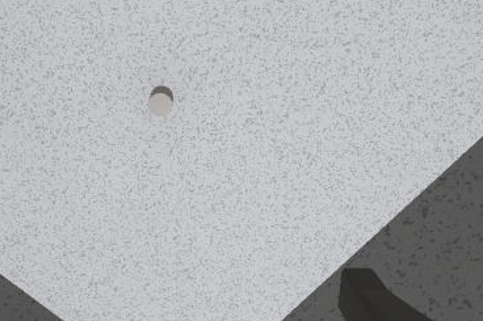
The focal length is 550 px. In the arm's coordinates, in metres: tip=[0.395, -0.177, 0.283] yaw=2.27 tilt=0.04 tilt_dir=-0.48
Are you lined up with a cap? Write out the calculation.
Cap: at (160, 101)
Going straight down, the gripper lands at: (175, 95)
Error right in the image ≈ -0.009 m
Error up in the image ≈ 0.001 m
Image right, in the arm's axes = (cos(yaw), sin(yaw)) = (cos(2.27), sin(2.27)) = (-0.644, 0.765)
Image up, in the arm's axes = (-sin(yaw), cos(yaw)) = (-0.765, -0.644)
Move = error right * image right + error up * image up = -0.009 * (-0.644, 0.765) + 0.001 * (-0.765, -0.644) = (0.005, -0.008) m
Target = tip + move = (0.395, -0.177) + (0.005, -0.008) = (0.400, -0.185) m
Length of the move = sqrt(0.005^2 + (-0.008)^2) = 0.009 m
Lined up (within 0.02 m)? 0.009 < 0.02, so yes
